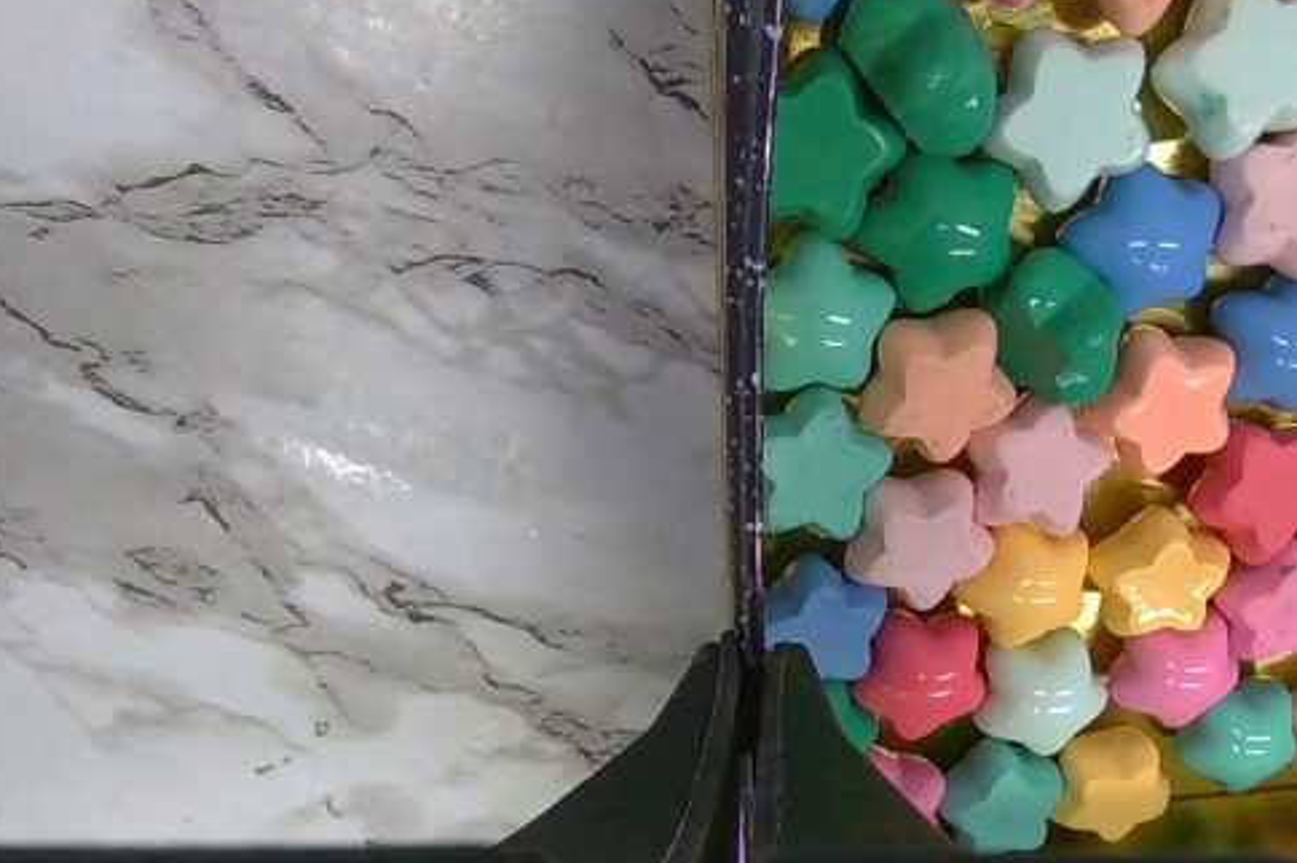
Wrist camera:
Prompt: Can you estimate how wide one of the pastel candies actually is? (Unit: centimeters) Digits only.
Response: 2.2

